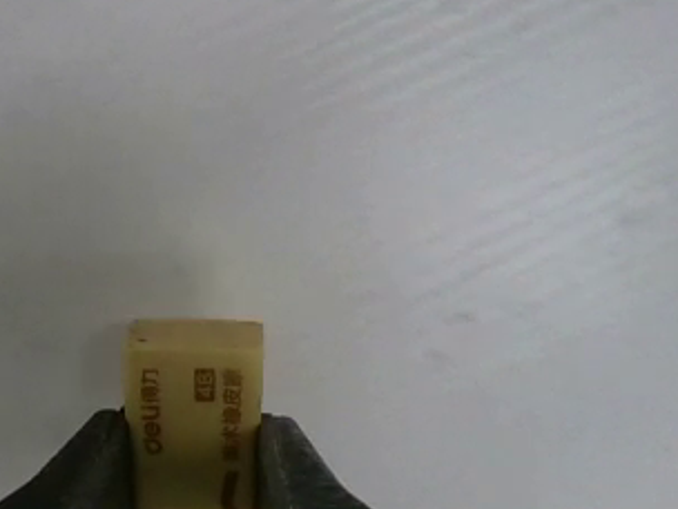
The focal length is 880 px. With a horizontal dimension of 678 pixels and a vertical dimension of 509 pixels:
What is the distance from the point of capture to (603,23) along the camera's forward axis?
15.1cm

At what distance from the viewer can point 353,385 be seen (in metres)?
0.164

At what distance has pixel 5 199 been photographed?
0.142 m

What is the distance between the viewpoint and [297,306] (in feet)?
0.516

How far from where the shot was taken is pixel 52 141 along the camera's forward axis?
0.140 metres

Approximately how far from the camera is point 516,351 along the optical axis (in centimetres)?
16.8

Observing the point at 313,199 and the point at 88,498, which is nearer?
the point at 88,498

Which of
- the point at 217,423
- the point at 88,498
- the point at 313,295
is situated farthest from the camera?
the point at 313,295

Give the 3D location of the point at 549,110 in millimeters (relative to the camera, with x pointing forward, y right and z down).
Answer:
(154, 35, -24)

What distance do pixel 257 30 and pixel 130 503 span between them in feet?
0.252

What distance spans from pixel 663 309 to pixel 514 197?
0.126ft

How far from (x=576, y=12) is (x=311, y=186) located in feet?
0.166

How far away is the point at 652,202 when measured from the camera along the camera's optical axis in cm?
16.3

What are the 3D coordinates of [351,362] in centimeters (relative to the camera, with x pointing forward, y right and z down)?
(16.3, 0.2, 2.0)

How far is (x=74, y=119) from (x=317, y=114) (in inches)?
1.56

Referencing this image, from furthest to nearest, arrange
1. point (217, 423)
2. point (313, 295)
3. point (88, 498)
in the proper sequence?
point (313, 295)
point (217, 423)
point (88, 498)

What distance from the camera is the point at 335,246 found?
15.5 cm

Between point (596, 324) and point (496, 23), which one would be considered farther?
point (596, 324)

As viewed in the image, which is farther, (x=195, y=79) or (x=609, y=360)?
(x=609, y=360)

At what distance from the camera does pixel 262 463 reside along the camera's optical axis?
13.8 cm

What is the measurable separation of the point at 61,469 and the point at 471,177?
8.5 cm

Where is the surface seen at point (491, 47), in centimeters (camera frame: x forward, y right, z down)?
(14.9, 2.4, -3.3)

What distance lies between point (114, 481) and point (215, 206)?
0.053 m
